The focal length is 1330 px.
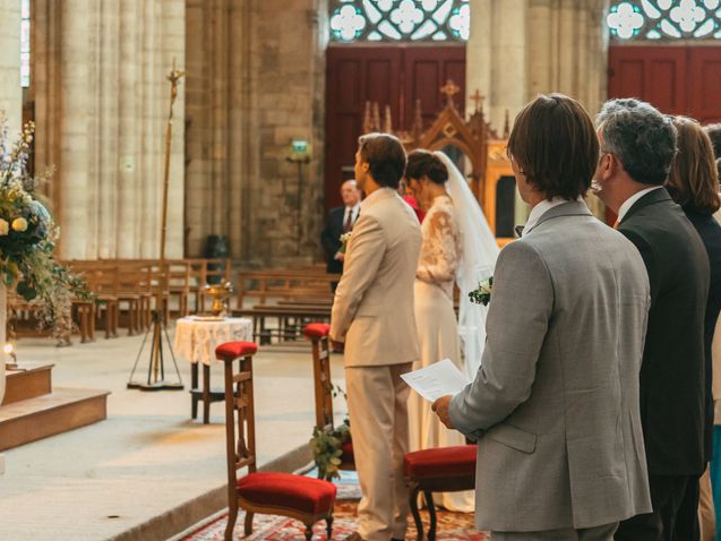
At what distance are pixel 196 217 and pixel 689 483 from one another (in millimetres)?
21129

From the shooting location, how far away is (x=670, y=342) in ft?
11.6

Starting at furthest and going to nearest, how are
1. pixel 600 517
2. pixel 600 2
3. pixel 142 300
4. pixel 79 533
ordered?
pixel 600 2 > pixel 142 300 > pixel 79 533 > pixel 600 517

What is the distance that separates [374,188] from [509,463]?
3008mm

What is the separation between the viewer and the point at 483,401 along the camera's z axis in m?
2.91

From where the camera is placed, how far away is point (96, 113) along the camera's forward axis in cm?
1888

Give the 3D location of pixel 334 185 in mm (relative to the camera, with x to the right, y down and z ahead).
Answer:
(-518, -1699, 26406)

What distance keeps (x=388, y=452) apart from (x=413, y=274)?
786mm

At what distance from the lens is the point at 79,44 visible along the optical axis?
59.9ft

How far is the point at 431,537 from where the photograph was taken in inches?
251

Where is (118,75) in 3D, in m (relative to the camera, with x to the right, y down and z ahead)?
(-3.50, -2.82, 19.20)

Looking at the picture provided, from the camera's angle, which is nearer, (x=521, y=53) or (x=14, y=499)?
(x=14, y=499)

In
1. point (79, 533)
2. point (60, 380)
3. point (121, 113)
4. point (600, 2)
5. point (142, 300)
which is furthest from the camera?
point (600, 2)

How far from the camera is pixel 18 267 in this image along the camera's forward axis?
22.8ft

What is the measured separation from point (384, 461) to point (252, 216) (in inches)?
779

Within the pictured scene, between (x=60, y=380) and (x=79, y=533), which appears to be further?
(x=60, y=380)

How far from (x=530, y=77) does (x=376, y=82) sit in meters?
3.80

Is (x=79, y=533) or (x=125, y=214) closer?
(x=79, y=533)

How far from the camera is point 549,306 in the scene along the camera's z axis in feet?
9.36

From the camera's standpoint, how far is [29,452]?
781 centimetres

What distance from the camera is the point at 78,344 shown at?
14822 mm

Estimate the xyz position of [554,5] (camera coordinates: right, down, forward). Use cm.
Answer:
(353, -484, 2423)

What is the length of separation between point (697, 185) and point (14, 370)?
574cm
